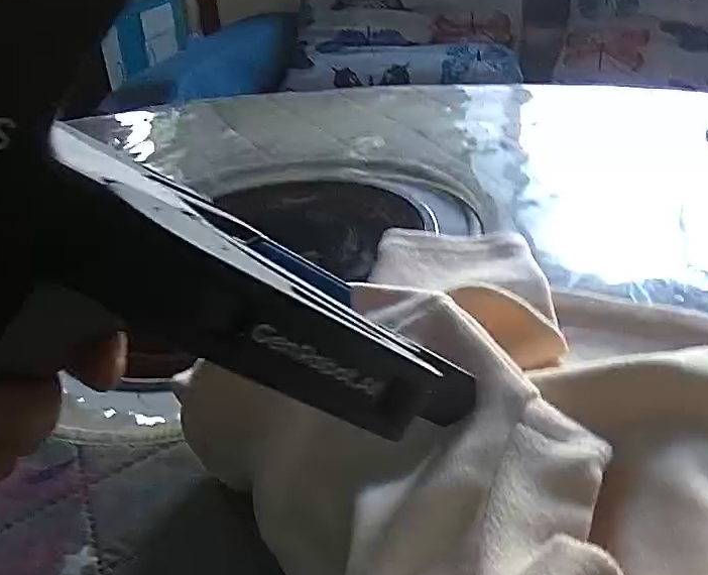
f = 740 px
Question: What's the camera depth reading for point (36, 466) in centimetres?
Answer: 32

Question: Please estimate how far point (475, 194) lies from point (36, 466). I need it in centimetres.
Answer: 30

Question: Estimate the distance between the camera and point (296, 197). I need it in centimetres.
Answer: 52

Question: Need the farther of point (475, 194) and point (420, 496) from the camera.
Answer: point (475, 194)

Question: How far are point (296, 197) and point (135, 32) from each other in centimetres?
Answer: 332

Question: camera to point (16, 534) longer than camera to point (135, 32)?
Answer: no

Question: How far back from the lens is point (428, 167) in centimetres?
Answer: 52

Question: Say how far point (16, 534) is from point (428, 167). I need it in centimetres.
Answer: 35

